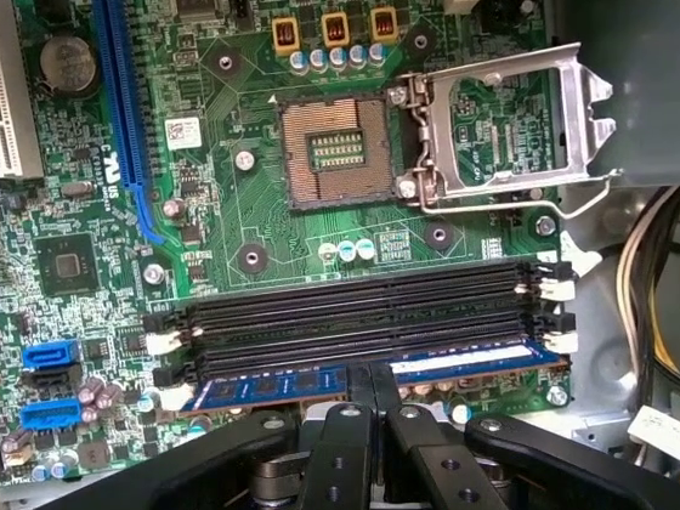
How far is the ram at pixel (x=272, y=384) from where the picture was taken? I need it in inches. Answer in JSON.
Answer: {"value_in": 7.0}
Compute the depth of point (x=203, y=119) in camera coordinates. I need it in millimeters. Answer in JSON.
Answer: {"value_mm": 182}
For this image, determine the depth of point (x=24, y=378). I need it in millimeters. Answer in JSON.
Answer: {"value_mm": 187}
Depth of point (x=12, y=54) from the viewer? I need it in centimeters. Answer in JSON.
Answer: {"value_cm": 16.7}
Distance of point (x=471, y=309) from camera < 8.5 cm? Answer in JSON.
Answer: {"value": false}
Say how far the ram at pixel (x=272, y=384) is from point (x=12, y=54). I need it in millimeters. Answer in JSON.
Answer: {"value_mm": 151}
